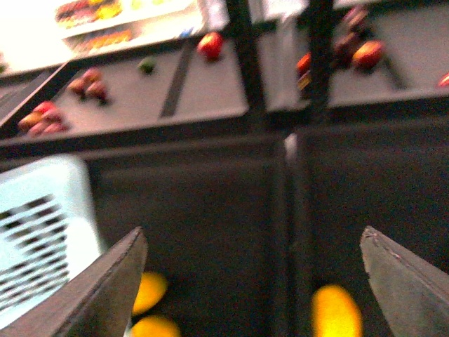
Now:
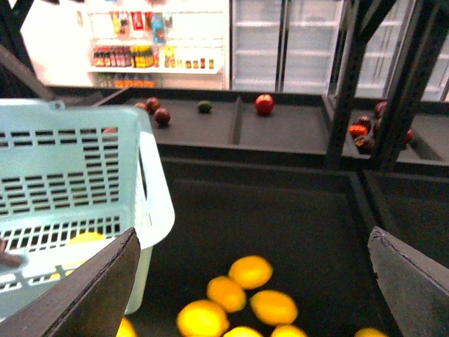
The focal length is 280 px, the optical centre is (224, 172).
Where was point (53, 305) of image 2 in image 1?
on the gripper
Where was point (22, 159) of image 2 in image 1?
out of view
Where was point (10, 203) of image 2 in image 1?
out of view
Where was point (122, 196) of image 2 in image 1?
hidden
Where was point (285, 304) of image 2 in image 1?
out of view
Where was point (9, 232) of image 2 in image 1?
out of view
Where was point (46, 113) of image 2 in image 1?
out of view
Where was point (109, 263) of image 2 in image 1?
on the gripper
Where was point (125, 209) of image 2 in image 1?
hidden
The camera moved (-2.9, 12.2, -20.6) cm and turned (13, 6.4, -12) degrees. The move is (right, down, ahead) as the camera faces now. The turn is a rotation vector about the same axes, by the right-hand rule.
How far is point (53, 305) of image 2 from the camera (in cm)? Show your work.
In image 1: it moves with the camera, so can't triangulate
Estimated depth ~ 6.5 cm
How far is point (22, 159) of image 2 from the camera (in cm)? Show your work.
In image 1: out of view, so can't triangulate
Estimated depth ~ 42.5 cm
